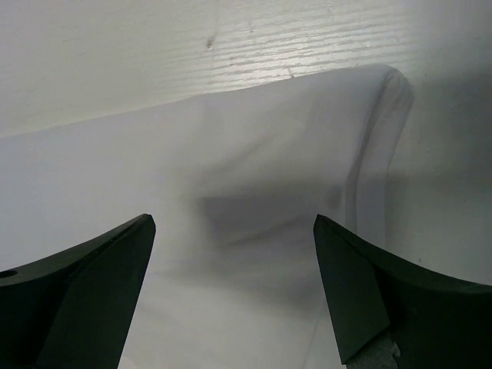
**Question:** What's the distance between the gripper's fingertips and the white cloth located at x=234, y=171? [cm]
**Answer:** 4.0 cm

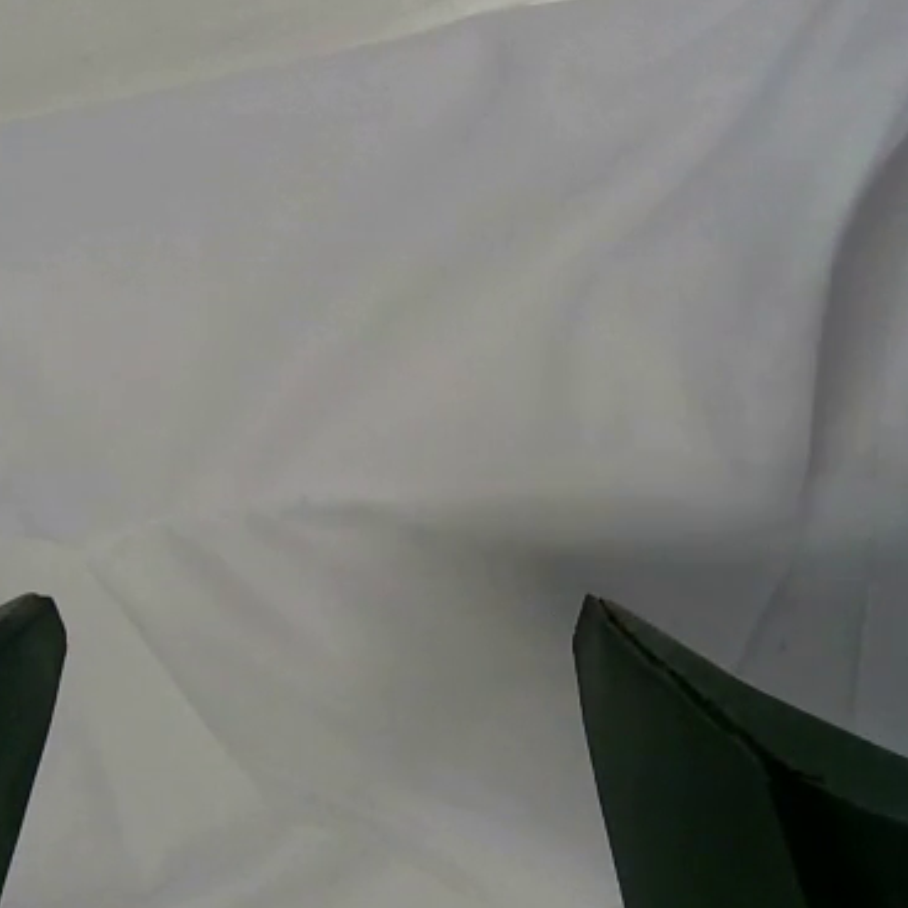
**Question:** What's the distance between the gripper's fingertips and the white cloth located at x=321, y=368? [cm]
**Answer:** 10.6 cm

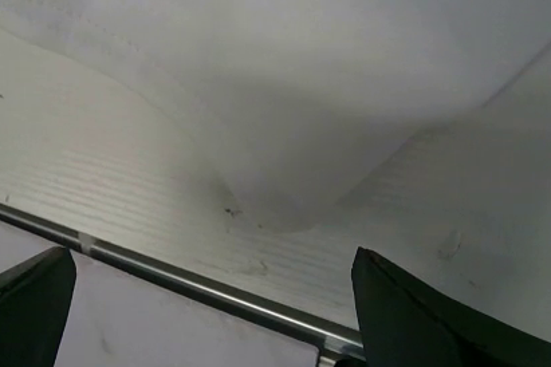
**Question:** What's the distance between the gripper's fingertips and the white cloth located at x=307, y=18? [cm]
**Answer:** 7.2 cm

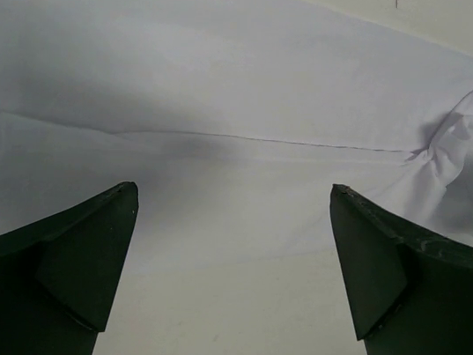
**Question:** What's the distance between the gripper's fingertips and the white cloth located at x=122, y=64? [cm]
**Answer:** 10.0 cm

